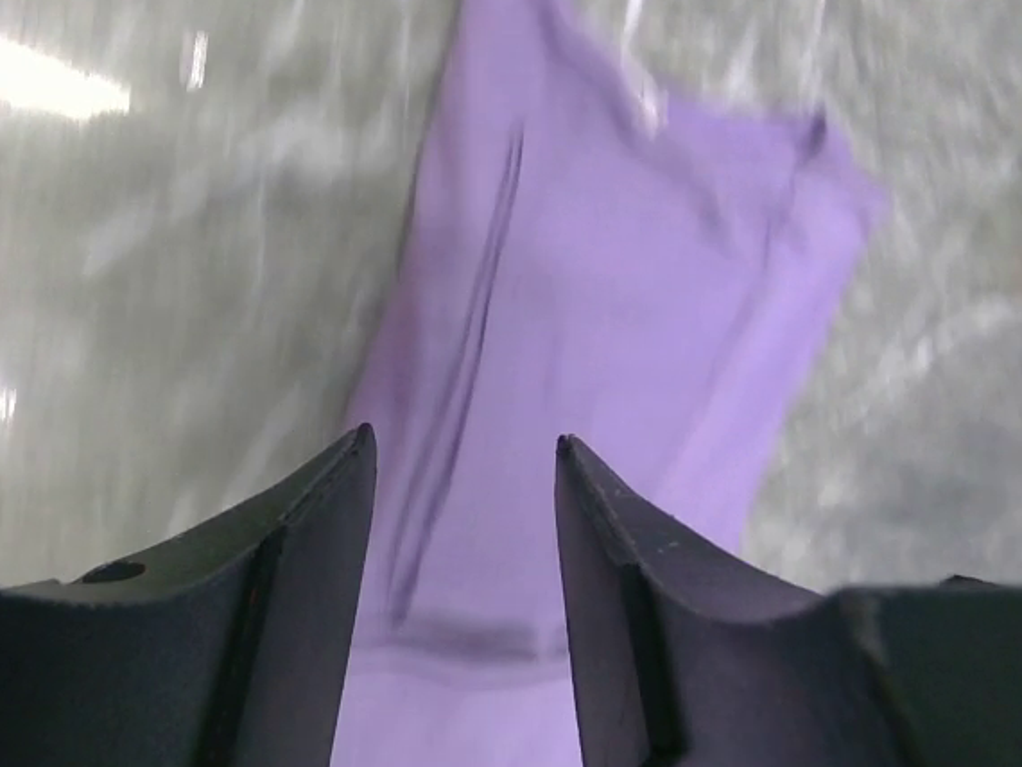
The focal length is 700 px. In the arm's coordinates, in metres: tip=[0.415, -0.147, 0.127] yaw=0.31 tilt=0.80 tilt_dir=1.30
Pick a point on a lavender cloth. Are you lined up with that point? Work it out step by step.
Lavender cloth: at (624, 284)
Going straight down, the gripper lands at: (319, 346)
Offset right in the picture ≈ 0.130 m
Offset up in the picture ≈ 0.015 m
Picture right, in the arm's axes = (cos(yaw), sin(yaw)) = (cos(0.31), sin(0.31)) = (0.952, 0.305)
Picture up, in the arm's axes = (-sin(yaw), cos(yaw)) = (-0.305, 0.952)
Move = offset right × picture right + offset up × picture up = 0.130 × (0.952, 0.305) + 0.015 × (-0.305, 0.952) = (0.119, 0.054) m
Target = tip + move = (0.415, -0.147) + (0.119, 0.054) = (0.534, -0.093) m
Length of the move = √(0.119² + 0.054²) = 0.131 m
Lined up (within 0.02 m)? 0.131 ≥ 0.02, so no
